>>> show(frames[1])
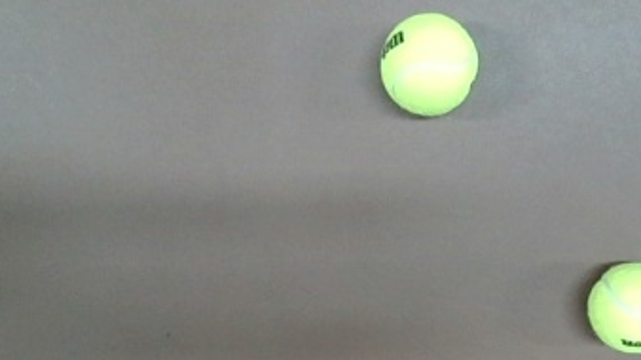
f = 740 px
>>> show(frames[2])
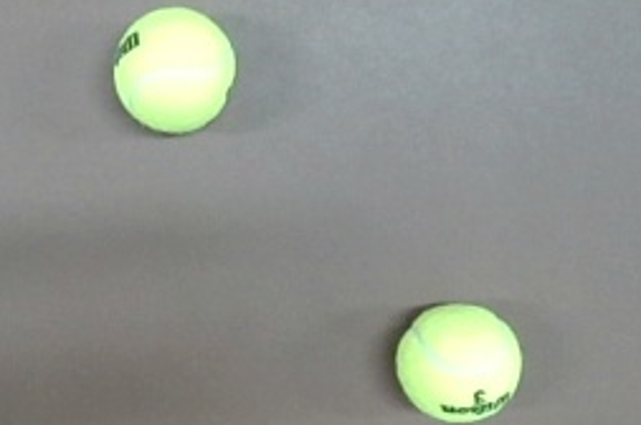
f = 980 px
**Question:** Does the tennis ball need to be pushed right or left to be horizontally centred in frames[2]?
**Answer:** right

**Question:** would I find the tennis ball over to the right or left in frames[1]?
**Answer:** right

